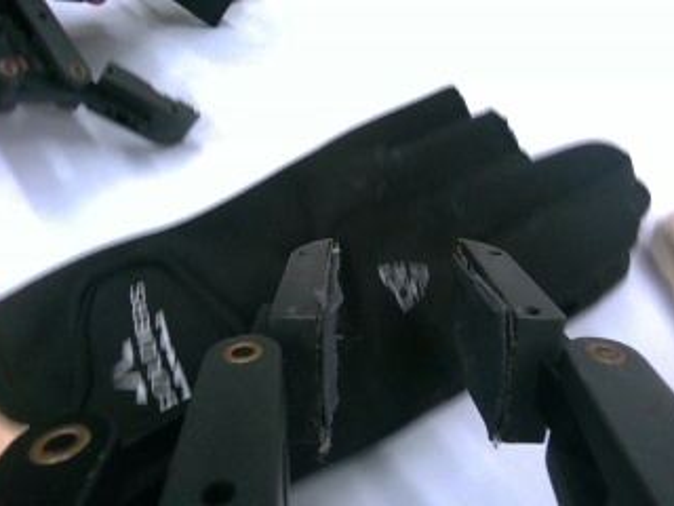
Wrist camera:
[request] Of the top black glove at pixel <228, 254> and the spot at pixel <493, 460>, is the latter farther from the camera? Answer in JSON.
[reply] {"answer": false}
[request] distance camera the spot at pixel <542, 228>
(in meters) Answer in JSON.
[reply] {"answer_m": 0.163}
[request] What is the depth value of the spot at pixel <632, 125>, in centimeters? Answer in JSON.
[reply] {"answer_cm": 19.7}
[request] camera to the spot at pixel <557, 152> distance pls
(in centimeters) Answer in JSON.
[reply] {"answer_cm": 17.9}
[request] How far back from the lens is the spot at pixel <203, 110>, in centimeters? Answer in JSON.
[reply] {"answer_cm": 22.7}
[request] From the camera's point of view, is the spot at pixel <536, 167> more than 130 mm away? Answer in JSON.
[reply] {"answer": true}
